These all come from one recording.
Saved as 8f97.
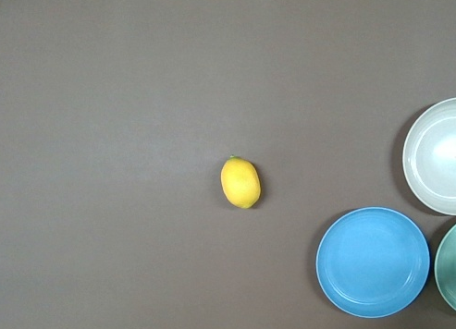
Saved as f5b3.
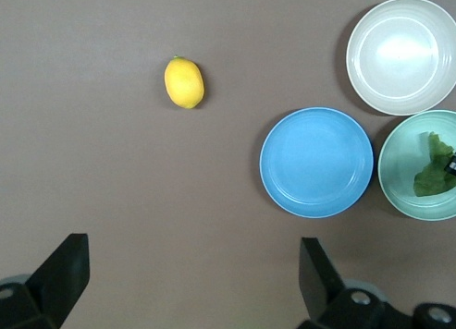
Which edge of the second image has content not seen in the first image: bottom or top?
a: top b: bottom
b

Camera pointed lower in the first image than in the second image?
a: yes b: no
b

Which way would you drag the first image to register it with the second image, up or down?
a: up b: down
a

